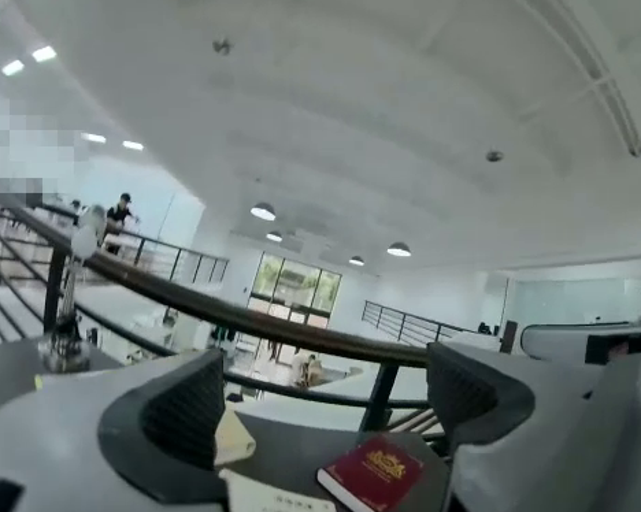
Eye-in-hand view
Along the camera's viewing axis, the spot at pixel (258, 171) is 479 centimetres out.
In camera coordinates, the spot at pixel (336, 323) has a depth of 757 centimetres.
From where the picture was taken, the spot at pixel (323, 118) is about 298 centimetres away.
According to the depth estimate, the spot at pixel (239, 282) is 710 centimetres from the camera.
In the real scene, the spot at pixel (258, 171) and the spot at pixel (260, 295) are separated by 435 centimetres, point to point.
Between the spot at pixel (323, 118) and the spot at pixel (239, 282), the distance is 599 centimetres.
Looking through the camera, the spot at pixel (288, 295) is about 751 centimetres away.
